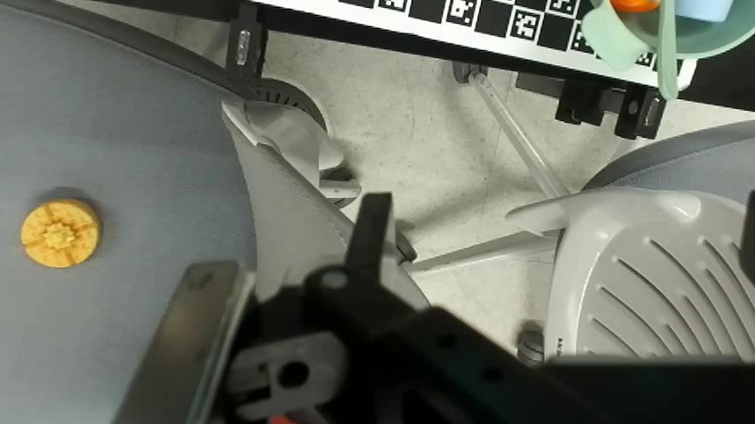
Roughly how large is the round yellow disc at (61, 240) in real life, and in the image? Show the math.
Physical span ≈ 7.3 cm
Edges: (61, 199), (61, 267)
Apparent span = 267 - 199 = 68 px
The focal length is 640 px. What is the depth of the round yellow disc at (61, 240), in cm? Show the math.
Depth = focal length * physical span / apparent span = 640 * 7.3 / 68 = 68.7 cm
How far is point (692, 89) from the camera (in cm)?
50.0
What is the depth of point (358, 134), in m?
1.218
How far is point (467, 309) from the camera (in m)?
1.325
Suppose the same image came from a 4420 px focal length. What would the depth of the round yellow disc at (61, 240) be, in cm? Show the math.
Depth = focal length * physical span / apparent span = 4420 * 7.3 / 68 = 474.5 cm
